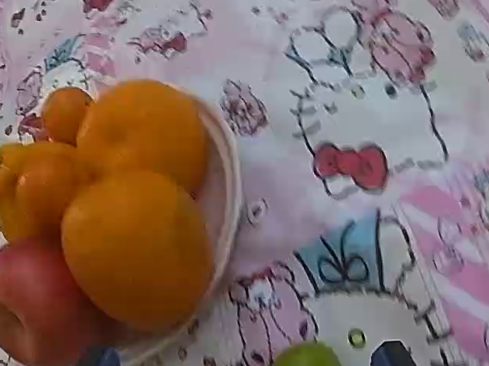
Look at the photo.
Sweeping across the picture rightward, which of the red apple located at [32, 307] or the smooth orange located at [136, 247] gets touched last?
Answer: The smooth orange.
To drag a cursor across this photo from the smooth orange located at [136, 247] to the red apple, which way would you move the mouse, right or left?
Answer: Left.
